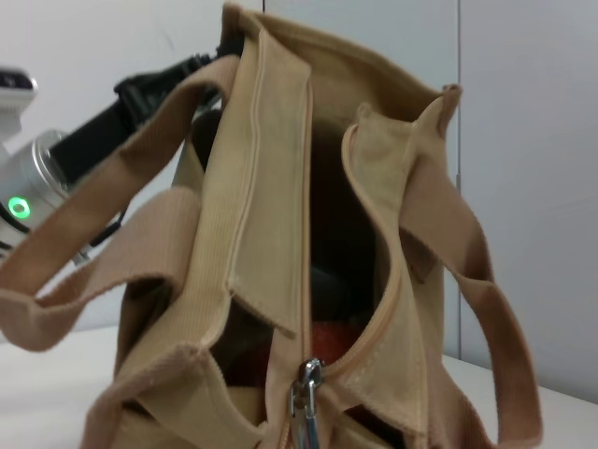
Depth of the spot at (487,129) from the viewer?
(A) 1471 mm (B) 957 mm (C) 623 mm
(C)

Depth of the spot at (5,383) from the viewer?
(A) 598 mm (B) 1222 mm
(A)

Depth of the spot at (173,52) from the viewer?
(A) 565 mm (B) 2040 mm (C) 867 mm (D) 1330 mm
(C)

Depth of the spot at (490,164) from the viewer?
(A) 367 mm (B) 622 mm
(B)

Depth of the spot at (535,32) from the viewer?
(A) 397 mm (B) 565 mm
(B)

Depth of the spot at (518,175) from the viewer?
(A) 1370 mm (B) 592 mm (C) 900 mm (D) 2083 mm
(B)

